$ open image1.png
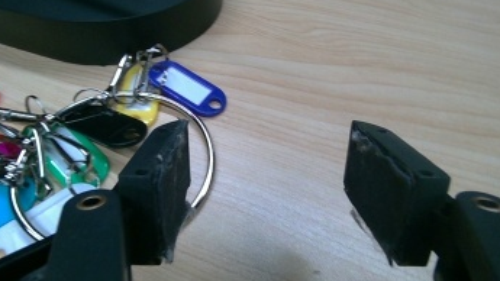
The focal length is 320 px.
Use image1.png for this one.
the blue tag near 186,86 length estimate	48 millimeters.
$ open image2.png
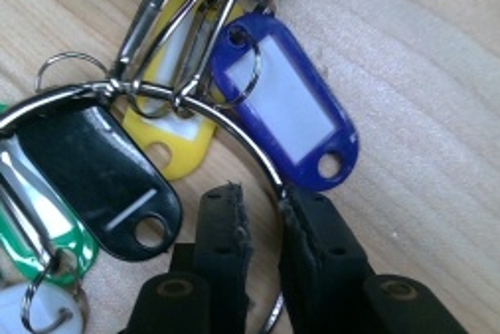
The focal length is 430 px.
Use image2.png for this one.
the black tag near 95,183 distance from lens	98 millimeters.
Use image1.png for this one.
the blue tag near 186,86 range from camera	174 millimeters.
